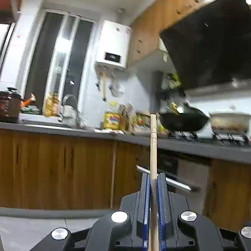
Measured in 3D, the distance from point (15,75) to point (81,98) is 2.7 feet.
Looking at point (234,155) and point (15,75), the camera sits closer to point (234,155).
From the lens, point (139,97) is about 7.0 feet away.
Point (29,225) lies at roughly 4.1 feet from the camera.
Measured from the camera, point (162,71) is 6.7 feet away.
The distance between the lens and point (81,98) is 7.1 feet.
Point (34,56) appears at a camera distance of 6.6 feet.
